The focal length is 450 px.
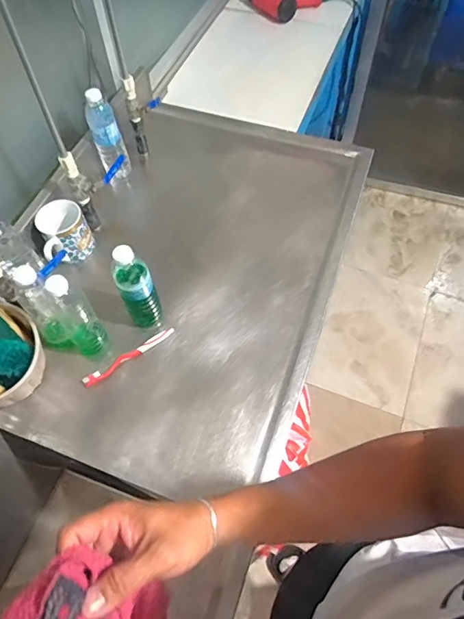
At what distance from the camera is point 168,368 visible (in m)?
0.822

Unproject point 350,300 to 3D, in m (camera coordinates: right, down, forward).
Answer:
(0.484, -0.035, 1.824)

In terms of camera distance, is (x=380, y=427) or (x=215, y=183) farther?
(x=380, y=427)

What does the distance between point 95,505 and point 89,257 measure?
556 millimetres

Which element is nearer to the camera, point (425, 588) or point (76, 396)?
point (425, 588)

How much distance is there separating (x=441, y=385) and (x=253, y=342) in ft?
3.540

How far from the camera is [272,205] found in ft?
3.367

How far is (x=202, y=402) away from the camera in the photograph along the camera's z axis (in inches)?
31.82

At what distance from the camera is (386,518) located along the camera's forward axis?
438 millimetres

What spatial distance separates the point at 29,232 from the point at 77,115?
1.080ft

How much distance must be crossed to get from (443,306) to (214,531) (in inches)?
65.78

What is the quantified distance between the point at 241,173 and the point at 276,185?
0.088 meters

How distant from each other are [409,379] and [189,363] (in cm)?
113.0

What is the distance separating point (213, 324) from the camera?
0.920 meters

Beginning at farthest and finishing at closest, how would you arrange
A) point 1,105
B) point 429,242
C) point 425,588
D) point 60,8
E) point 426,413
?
point 429,242
point 426,413
point 60,8
point 1,105
point 425,588

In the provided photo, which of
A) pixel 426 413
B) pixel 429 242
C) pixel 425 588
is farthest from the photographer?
pixel 429 242

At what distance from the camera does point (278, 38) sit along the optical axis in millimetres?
1430

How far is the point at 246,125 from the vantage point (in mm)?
1116

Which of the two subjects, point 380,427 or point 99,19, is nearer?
point 99,19

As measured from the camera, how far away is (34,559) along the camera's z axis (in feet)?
3.333

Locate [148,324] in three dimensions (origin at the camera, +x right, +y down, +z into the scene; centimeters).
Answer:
(-16.0, 2.8, 85.8)

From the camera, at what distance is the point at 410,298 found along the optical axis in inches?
72.90

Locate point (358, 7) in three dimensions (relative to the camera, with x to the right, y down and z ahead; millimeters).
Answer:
(430, -1024, 1516)
